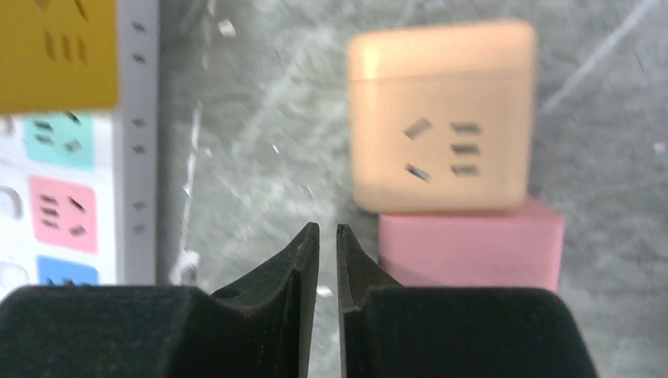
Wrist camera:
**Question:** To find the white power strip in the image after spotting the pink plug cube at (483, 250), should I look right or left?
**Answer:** Left

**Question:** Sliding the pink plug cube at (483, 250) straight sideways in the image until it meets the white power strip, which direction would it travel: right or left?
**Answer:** Left

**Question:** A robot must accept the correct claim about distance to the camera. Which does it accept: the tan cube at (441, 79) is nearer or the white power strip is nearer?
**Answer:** The tan cube is nearer

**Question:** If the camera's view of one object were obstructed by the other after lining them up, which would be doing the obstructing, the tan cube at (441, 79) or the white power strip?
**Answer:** The tan cube

